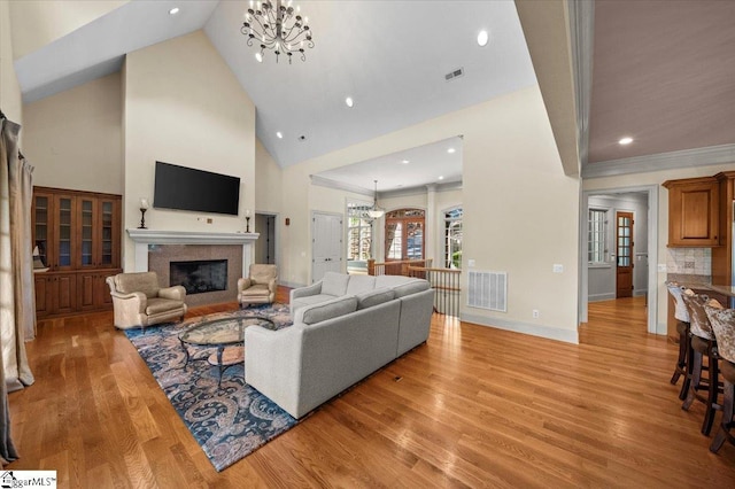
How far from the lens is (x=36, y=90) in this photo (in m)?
4.30

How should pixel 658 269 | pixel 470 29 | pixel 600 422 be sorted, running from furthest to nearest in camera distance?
pixel 658 269
pixel 470 29
pixel 600 422

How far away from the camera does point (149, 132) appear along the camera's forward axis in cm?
518

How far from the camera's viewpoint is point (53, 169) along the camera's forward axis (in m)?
4.90

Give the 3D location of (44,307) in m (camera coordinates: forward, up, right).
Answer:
(4.57, -1.03, -5.32)

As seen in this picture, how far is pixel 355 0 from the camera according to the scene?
3922mm

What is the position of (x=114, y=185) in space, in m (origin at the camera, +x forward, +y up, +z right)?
(5.52, 1.18, -5.03)

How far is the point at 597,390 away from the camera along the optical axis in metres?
2.61

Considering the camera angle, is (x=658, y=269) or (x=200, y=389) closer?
(x=200, y=389)

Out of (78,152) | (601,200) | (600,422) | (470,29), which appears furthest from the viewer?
(601,200)

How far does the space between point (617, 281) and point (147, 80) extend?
11.2 meters

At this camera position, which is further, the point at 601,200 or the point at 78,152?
the point at 601,200

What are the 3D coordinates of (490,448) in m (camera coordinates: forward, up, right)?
(1.86, -1.37, 0.83)

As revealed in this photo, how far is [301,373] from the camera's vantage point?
2.06m

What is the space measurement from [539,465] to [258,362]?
7.03 ft

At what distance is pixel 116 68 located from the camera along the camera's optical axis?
5.33 metres

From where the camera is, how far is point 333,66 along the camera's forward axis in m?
4.98

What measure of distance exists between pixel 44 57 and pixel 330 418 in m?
5.57

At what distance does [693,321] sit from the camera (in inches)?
90.0

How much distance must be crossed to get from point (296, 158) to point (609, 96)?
675 cm

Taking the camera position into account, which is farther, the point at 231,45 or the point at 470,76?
the point at 231,45

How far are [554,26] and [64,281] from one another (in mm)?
7158

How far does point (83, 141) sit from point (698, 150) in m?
10.0
